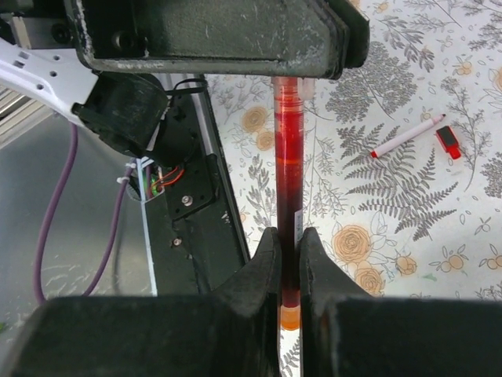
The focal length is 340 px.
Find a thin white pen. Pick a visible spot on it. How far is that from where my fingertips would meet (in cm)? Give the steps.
Where the fingertips would meet: pixel (291, 234), depth ≈ 14.9 cm
Thin white pen: pixel (423, 127), depth ≈ 35.7 cm
Ahead = object depth - fingertip depth = 35.7 - 14.9 = 20.8 cm
Right of the fingertips ≈ 13.8 cm
Down from the fingertips ≈ -8.6 cm
Total distance = √(ahead² + right² + down²) = √(20.8² + 13.8² + (-8.6)²) = 26.4 cm
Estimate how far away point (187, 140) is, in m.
0.453
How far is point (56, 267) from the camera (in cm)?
50.6
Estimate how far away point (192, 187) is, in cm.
44.5
